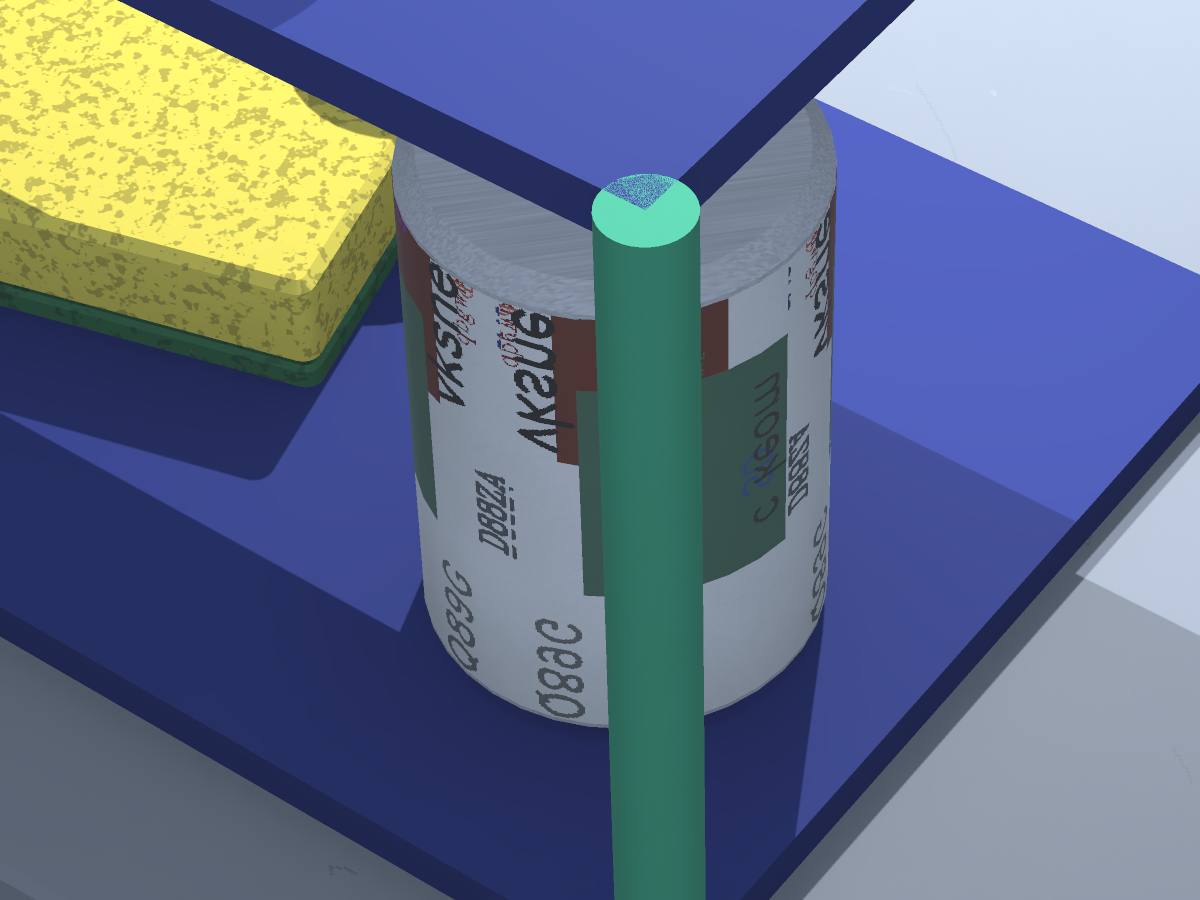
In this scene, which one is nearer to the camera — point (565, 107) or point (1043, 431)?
point (565, 107)

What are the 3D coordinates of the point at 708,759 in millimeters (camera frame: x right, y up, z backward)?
(19, -55, -760)

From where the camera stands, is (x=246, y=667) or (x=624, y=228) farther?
(x=246, y=667)

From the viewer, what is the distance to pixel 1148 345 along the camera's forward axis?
32.65 inches

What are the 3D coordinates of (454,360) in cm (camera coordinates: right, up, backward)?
(-2.4, 1.5, -71.0)

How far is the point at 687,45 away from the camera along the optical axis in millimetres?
620

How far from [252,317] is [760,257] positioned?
155mm

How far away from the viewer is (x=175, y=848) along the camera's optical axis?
760 millimetres

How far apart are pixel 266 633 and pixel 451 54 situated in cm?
19.0

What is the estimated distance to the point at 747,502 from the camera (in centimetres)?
72.8

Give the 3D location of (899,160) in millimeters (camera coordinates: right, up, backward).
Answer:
(61, 59, -868)

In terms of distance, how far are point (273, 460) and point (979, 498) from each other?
0.134m

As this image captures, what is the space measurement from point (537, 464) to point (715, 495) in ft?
0.102

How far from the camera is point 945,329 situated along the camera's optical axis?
834mm

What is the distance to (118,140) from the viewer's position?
83.6 cm

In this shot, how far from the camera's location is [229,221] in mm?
819

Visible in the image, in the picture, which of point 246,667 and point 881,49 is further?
point 881,49

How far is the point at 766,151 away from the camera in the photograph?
2.319 ft

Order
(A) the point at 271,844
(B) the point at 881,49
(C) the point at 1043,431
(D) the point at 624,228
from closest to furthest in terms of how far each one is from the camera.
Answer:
(D) the point at 624,228 < (A) the point at 271,844 < (C) the point at 1043,431 < (B) the point at 881,49

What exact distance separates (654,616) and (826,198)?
9.3cm

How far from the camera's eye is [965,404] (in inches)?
32.26

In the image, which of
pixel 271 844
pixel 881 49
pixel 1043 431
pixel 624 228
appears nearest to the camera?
pixel 624 228

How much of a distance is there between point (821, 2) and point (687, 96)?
0.028 meters
